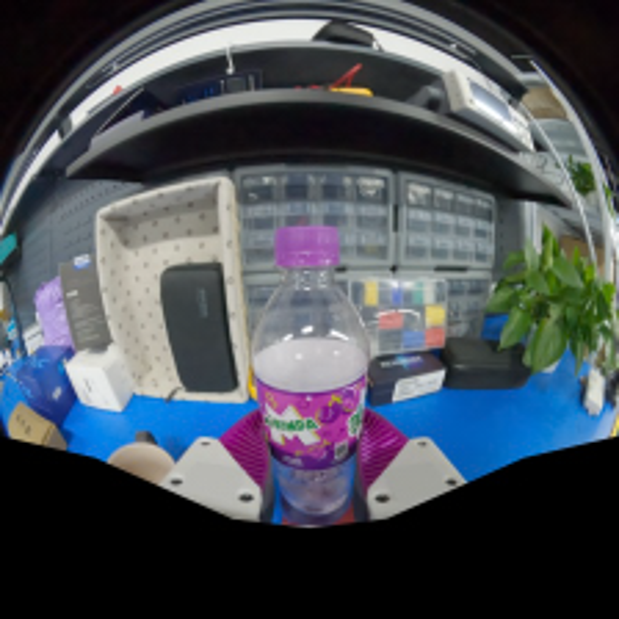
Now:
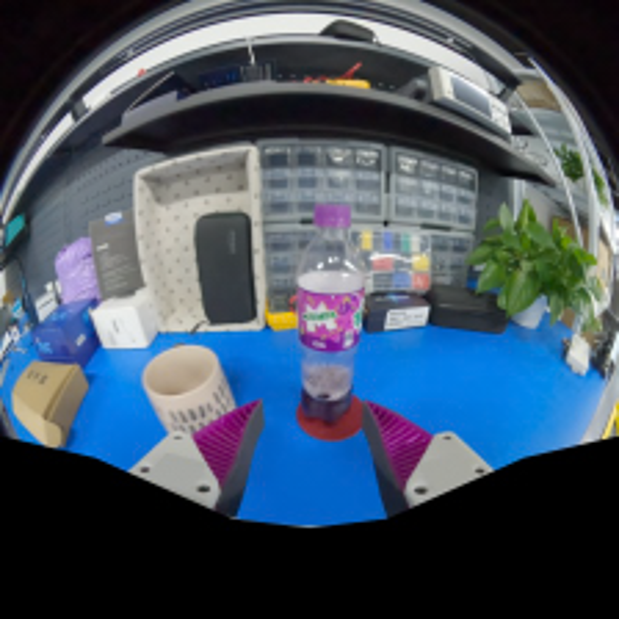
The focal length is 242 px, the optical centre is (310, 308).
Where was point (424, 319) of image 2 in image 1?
[438, 384]
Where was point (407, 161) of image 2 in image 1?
[418, 190]
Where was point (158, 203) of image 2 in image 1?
[126, 246]
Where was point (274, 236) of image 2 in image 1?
[260, 289]
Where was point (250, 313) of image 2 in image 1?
[230, 383]
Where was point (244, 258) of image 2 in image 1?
[218, 322]
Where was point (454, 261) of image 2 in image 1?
[470, 305]
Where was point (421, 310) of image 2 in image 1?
[435, 375]
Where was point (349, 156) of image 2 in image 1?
[349, 186]
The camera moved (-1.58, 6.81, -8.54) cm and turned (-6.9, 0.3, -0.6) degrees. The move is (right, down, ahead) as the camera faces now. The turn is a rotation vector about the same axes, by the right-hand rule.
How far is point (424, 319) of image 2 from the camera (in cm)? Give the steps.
Match in image 1: (438, 384)
Lens distortion: too large to triangulate
Depth by eye ≈ 46.8 cm
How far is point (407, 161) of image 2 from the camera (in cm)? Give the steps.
Match in image 1: (418, 190)
Lens distortion: too large to triangulate
Depth by eye ≈ 43.9 cm
